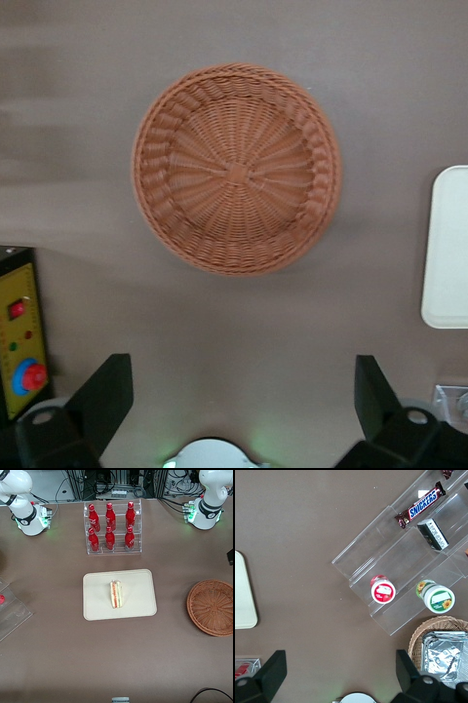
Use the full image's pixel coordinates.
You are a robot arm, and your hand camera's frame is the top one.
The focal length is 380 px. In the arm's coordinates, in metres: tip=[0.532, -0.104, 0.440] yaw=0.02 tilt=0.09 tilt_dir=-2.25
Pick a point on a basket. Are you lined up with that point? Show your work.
Basket: at (238, 168)
Going straight down, the gripper lands at: (281, 207)
Error right in the picture ≈ -0.064 m
Error up in the picture ≈ 0.061 m
Picture right, in the arm's axes = (cos(yaw), sin(yaw)) = (cos(0.02), sin(0.02)) = (1.000, 0.020)
Picture up, in the arm's axes = (-sin(yaw), cos(yaw)) = (-0.020, 1.000)
Move = error right × picture right + error up × picture up = -0.064 × (1.000, 0.020) + 0.061 × (-0.020, 1.000) = (-0.065, 0.060) m
Target = tip + move = (0.532, -0.104) + (-0.065, 0.060) = (0.467, -0.044) m
Length of the move = √((-0.065)² + 0.060²) = 0.088 m
Lined up (within 0.02 m)? 0.088 ≥ 0.02, so no
